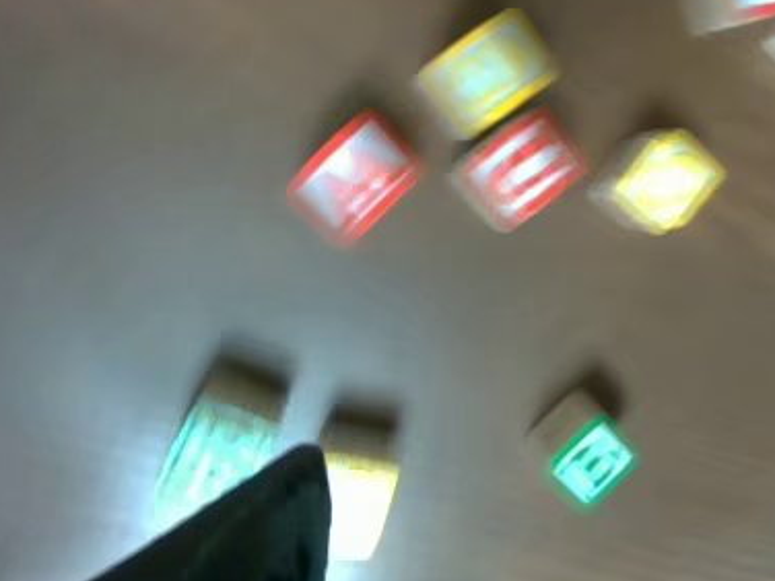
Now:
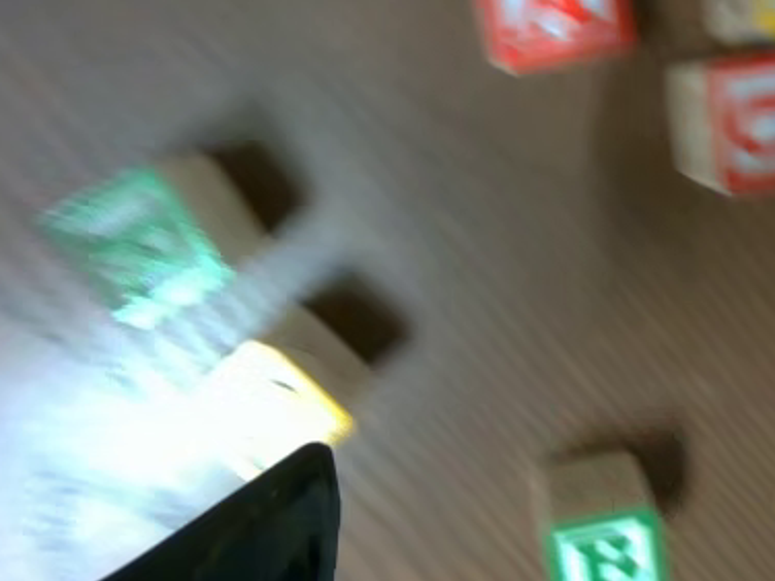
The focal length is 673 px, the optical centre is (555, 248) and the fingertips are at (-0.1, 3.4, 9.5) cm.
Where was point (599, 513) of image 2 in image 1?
[575, 433]
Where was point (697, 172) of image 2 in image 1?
[498, 225]
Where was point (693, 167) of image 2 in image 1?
[495, 224]
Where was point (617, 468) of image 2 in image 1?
[575, 402]
